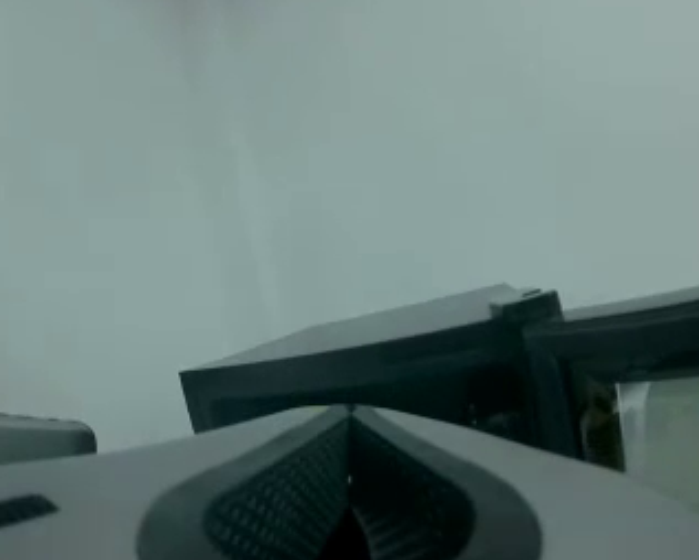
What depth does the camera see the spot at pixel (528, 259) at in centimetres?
63.2 cm

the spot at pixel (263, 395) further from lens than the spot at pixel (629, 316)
yes

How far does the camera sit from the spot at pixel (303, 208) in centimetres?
80.5 cm

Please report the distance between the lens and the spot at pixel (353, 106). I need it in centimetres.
74.6 cm

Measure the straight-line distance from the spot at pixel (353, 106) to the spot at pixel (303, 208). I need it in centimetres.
28.1 cm

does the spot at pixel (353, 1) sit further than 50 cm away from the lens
yes

